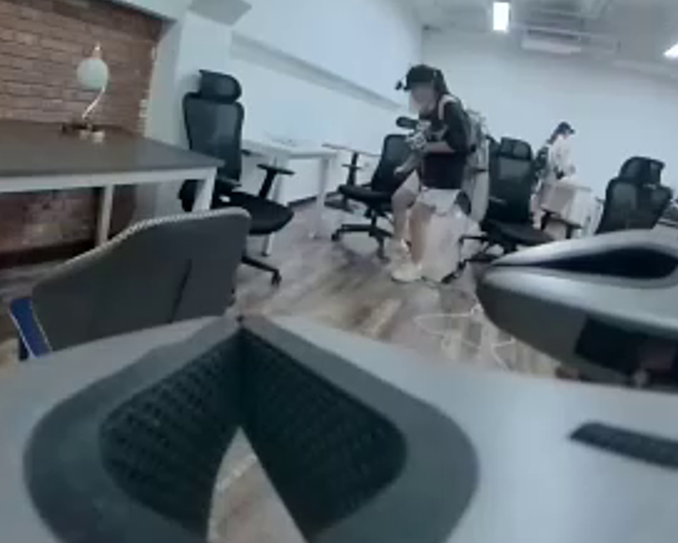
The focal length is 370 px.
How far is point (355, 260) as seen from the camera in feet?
9.471

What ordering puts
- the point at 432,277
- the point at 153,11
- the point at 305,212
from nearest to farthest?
the point at 153,11 < the point at 432,277 < the point at 305,212

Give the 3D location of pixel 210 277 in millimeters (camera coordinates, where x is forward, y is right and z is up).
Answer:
(695, -236, -20)

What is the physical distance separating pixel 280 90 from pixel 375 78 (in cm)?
192.6

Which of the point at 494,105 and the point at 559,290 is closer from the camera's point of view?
the point at 559,290

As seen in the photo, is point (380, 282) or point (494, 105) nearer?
point (380, 282)

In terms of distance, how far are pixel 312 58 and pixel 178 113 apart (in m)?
1.591

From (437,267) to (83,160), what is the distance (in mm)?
2639

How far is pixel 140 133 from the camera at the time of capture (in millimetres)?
1768

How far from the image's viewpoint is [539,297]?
14.7 cm

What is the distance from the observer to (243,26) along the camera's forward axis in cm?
194.1

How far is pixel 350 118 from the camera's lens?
4228 millimetres

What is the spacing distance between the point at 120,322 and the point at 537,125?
6233 mm

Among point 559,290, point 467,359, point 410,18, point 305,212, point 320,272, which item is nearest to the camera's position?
point 559,290

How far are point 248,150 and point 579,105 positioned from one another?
5.149m

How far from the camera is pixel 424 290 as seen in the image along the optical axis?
2.665 m

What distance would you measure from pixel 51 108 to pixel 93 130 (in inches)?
12.42

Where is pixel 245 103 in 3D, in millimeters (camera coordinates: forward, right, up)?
(2449, -643, 1192)

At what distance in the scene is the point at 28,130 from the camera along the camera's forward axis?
3.383 feet

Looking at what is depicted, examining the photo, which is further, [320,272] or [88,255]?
[320,272]

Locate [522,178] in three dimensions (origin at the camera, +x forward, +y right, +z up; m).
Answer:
(3.078, 1.541, 0.683)

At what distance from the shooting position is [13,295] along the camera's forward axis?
1272 mm

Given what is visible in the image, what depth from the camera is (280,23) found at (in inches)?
88.96
